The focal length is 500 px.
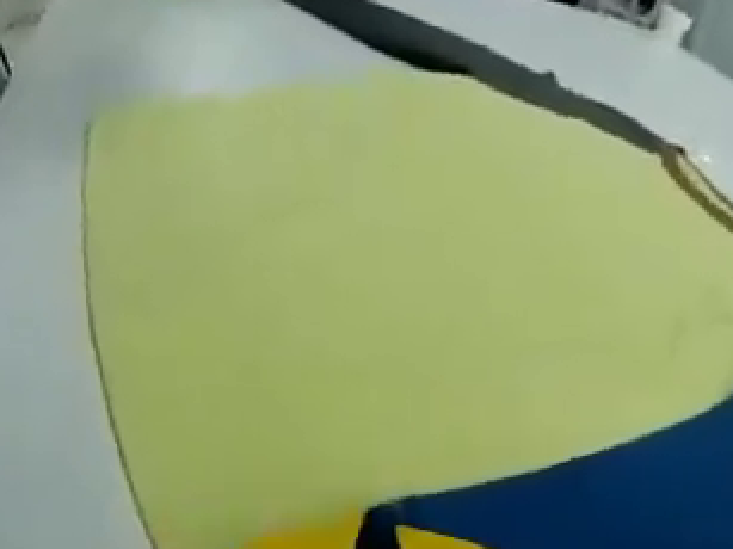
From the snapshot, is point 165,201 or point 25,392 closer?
point 25,392

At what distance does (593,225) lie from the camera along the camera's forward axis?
0.254m

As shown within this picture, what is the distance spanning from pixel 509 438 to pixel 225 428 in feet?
0.303

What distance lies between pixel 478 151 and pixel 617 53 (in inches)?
19.13

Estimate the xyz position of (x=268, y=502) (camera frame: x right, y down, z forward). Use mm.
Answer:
(-28, 65, 132)

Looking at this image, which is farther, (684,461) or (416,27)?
(416,27)

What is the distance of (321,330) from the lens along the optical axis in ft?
0.586

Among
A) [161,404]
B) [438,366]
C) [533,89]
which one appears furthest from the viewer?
[533,89]

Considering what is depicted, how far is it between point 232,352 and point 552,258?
149mm

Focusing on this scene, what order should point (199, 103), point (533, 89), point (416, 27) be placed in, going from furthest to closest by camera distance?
point (416, 27), point (533, 89), point (199, 103)

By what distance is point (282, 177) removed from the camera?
0.789 ft

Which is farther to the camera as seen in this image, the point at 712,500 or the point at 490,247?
the point at 490,247

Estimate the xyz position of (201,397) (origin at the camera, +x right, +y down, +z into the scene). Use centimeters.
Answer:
(-5.3, 3.9, 15.3)

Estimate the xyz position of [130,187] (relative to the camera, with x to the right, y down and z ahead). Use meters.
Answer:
(-0.112, -0.042, 0.221)

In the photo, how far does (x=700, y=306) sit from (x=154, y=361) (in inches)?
9.98

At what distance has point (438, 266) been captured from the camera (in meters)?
0.211

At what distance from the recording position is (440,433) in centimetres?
15.7

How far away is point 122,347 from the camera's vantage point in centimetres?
16.0

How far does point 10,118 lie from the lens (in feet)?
0.864

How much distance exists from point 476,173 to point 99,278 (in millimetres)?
195

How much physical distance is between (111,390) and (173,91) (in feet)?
0.723

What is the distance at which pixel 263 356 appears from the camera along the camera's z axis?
0.167 meters

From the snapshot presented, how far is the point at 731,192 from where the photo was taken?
350 millimetres
